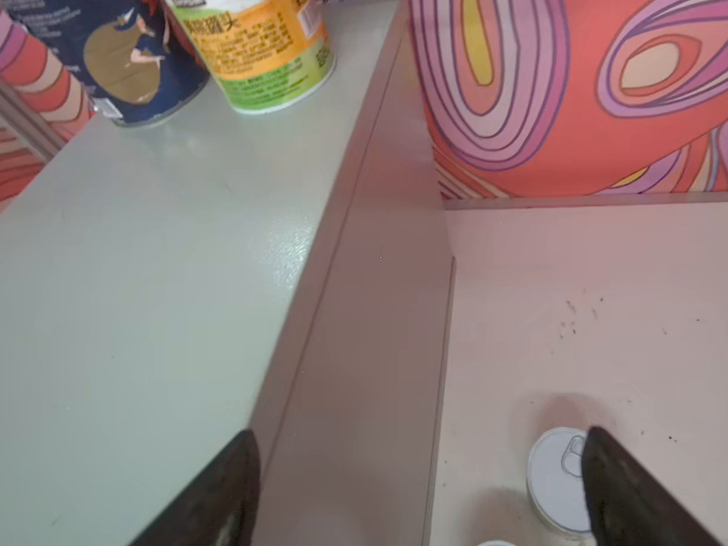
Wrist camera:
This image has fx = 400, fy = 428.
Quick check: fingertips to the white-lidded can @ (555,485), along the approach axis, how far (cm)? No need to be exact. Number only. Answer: 15
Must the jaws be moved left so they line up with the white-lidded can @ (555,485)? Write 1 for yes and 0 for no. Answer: 0
